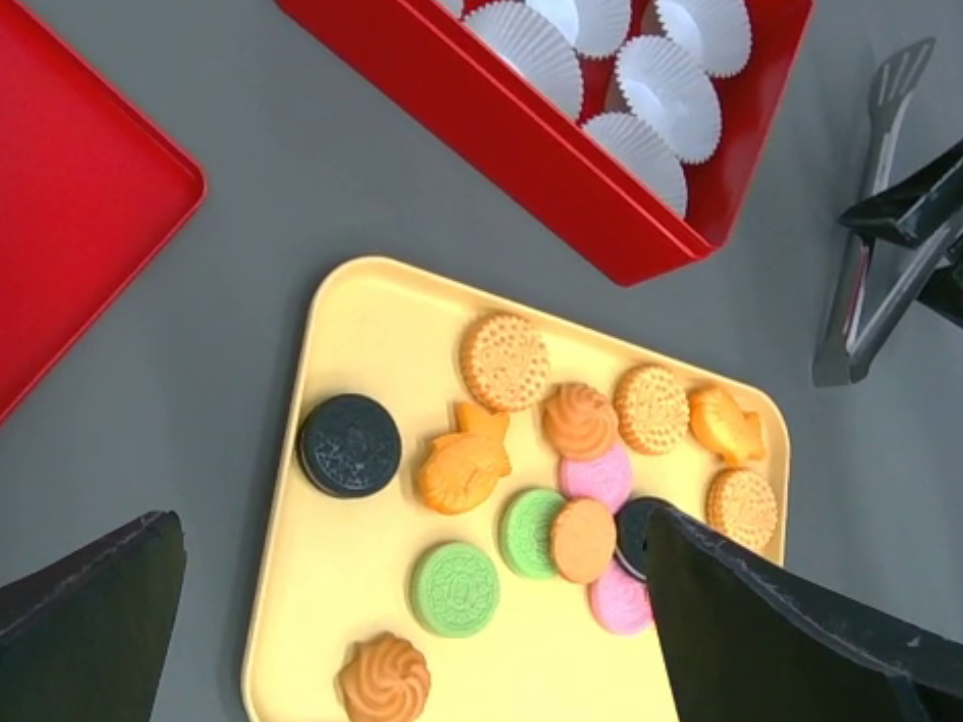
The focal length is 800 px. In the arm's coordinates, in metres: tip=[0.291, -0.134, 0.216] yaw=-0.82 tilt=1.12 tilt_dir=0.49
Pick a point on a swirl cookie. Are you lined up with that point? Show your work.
Swirl cookie: pixel (384, 680)
Going straight down, the gripper lands at: (193, 554)
Offset right in the image ~ 0.081 m
Offset up in the image ~ -0.052 m
Image right, in the arm's axes = (cos(yaw), sin(yaw)) = (cos(-0.82), sin(-0.82)) = (0.682, -0.731)
Image up, in the arm's axes = (-sin(yaw), cos(yaw)) = (0.731, 0.682)
Move = offset right * image right + offset up * image up = 0.081 * (0.682, -0.731) + (-0.052) * (0.731, 0.682) = (0.017, -0.095) m
Goal = tip + move = (0.291, -0.134) + (0.017, -0.095) = (0.308, -0.229) m
Distance to move = sqrt(0.017**2 + (-0.095)**2) = 0.097 m
Lined up (within 0.02 m)? 0.097 >= 0.02, so no
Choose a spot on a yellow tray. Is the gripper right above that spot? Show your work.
Yellow tray: pixel (543, 692)
Going straight down, the gripper lands at: (193, 554)
Offset right in the image ~ 0.174 m
Offset up in the image ~ -0.065 m
Image right, in the arm's axes = (cos(yaw), sin(yaw)) = (cos(-0.82), sin(-0.82)) = (0.682, -0.731)
Image up, in the arm's axes = (-sin(yaw), cos(yaw)) = (0.731, 0.682)
Move = offset right * image right + offset up * image up = 0.174 * (0.682, -0.731) + (-0.065) * (0.731, 0.682) = (0.071, -0.172) m
Goal = tip + move = (0.291, -0.134) + (0.071, -0.172) = (0.362, -0.306) m
Distance to move = sqrt(0.071**2 + (-0.172)**2) = 0.186 m
Lined up (within 0.02 m)? 0.186 >= 0.02, so no
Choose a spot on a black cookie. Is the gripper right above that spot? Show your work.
Black cookie: pixel (347, 445)
Going straight down, the gripper lands at: (193, 554)
Offset right in the image ~ 0.061 m
Offset up in the image ~ 0.047 m
Image right, in the arm's axes = (cos(yaw), sin(yaw)) = (cos(-0.82), sin(-0.82)) = (0.682, -0.731)
Image up, in the arm's axes = (-sin(yaw), cos(yaw)) = (0.731, 0.682)
Move = offset right * image right + offset up * image up = 0.061 * (0.682, -0.731) + 0.047 * (0.731, 0.682) = (0.076, -0.013) m
Goal = tip + move = (0.291, -0.134) + (0.076, -0.013) = (0.367, -0.147) m
Distance to move = sqrt(0.076**2 + (-0.013)**2) = 0.077 m
Lined up (within 0.02 m)? 0.077 >= 0.02, so no
